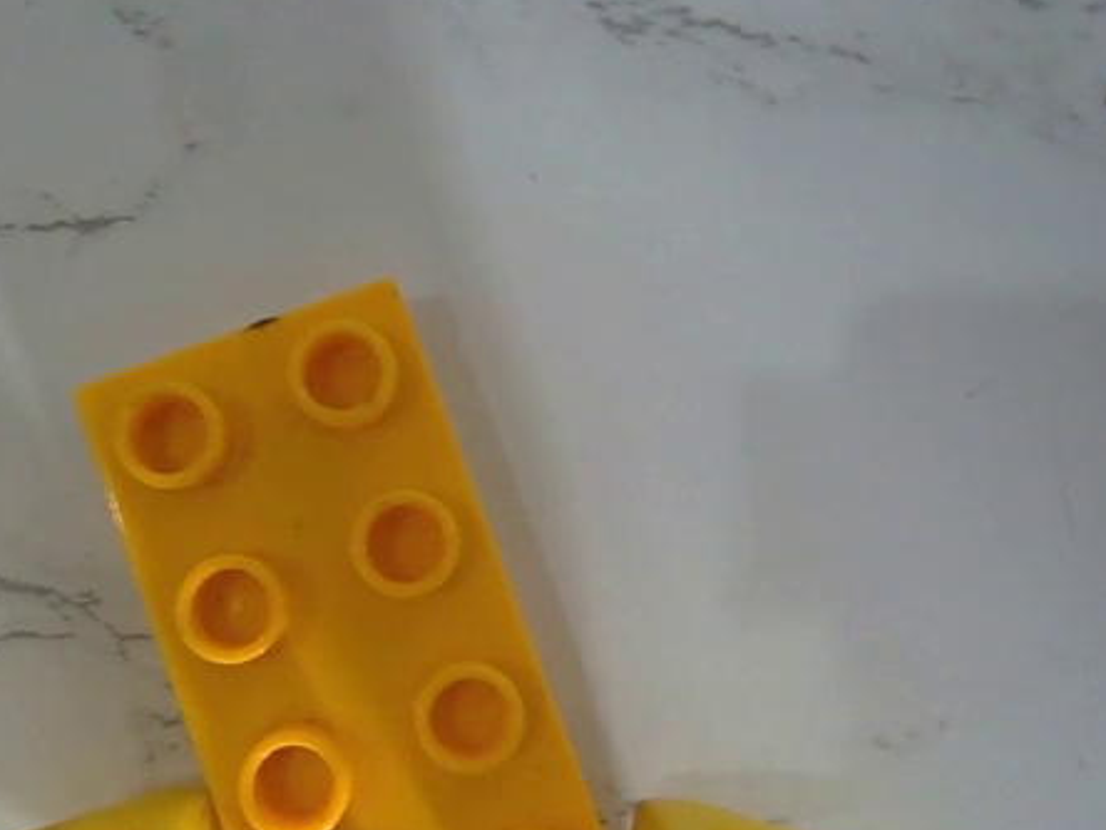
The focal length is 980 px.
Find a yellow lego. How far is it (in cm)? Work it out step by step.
Pixel: (398, 786)
Opposite edges: (190, 726), (514, 607)
Span in the image = √((514 - 190)² + (726 - 607)²) = 345 px
Real span ≈ 3.0 cm
Depth = focal length · real span / span in the image = 980 · 3.0 / 345 = 8.5 cm
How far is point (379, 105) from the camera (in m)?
0.102
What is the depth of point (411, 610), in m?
0.086
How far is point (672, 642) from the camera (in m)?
0.098
